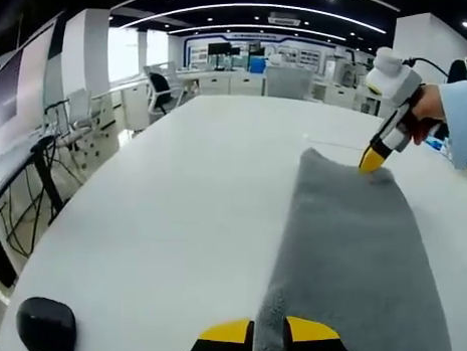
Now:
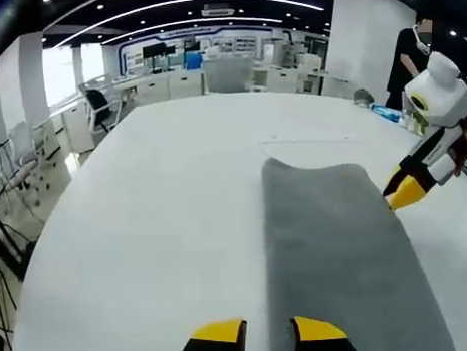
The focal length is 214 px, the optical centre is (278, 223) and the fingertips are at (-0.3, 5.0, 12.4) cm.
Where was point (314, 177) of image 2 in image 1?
[346, 170]
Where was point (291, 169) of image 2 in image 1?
[326, 160]
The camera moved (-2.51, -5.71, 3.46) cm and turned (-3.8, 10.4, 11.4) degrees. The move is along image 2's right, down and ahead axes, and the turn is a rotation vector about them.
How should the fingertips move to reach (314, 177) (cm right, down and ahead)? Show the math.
Same point in image 1: (346, 170)
Lens distortion: small
Corrected for the turn = (346, 170) rotated by (3.8, -10.4, -11.4) degrees = (293, 148)
Parallax in y = 148 - 177 = -29 px
Pixels from centre = 148 - 223 = -75 px
Depth = (focal length * move down - pixels from centre * move ahead) / parallax = (214 * (-5.71) - (-75) * 3.46) / (-29) = (-1221.94 - (-259.5)) / (-29) = -962.44 / (-29) = 33.2 cm
Right of the camera ~ 5.8 cm
Down from the camera ~ -7.3 cm
From the fingertips = (right, down, depth) - fingertips = (5.8, -7.3, 33.2) - (-0.3, 5.0, 12.4) = (6.1, -12.3, 20.8) cm
If I closed now, would that point be between the fingertips? no
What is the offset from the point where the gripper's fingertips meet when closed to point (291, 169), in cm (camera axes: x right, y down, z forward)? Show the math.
Same point in image 1: (326, 160)
Lens distortion: too large to triangulate
Depth ~ 34.6 cm
Right of the camera ~ 2.2 cm
Down from the camera ~ -9.0 cm
From the fingertips = (right, down, depth) - fingertips = (2.2, -9.0, 34.6) - (-0.3, 5.0, 12.4) = (2.5, -14.0, 22.2) cm
If I closed now, would that point be between the fingertips? no
